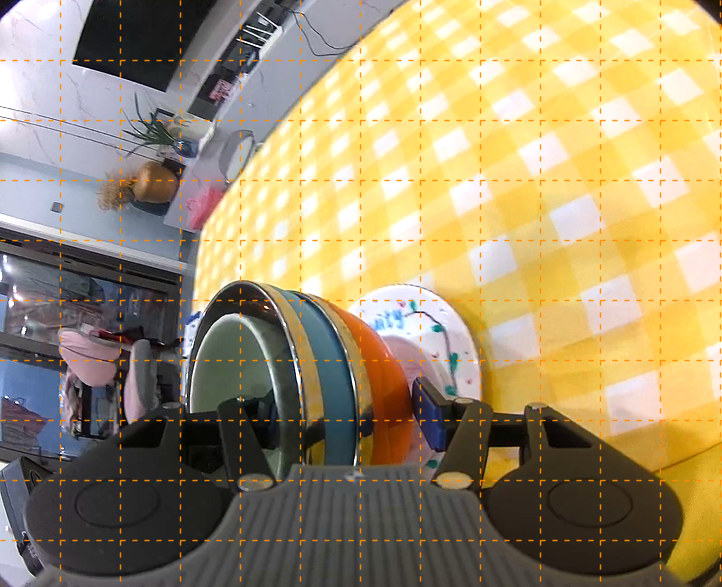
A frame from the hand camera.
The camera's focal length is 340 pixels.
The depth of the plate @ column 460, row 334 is 7.2 inches.
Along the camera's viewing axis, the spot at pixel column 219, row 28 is 46.5 inches out.
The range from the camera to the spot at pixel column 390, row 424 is 4.7 inches.
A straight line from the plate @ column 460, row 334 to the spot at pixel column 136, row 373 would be 62.6 inches long.
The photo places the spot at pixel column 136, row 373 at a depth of 51.7 inches.
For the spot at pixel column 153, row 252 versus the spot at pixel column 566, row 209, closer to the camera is the spot at pixel column 566, row 209.
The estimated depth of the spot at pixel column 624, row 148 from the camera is 5.3 inches.
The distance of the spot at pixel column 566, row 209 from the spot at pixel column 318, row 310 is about 5.9 inches.
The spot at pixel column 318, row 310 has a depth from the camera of 5.1 inches.
